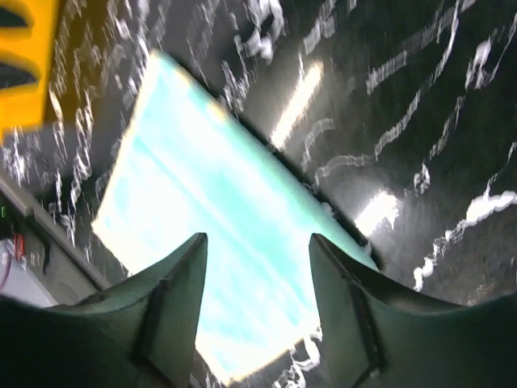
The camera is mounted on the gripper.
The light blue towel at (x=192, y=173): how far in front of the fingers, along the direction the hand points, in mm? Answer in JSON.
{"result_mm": 116}

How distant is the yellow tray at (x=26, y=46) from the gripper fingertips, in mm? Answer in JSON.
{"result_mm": 343}

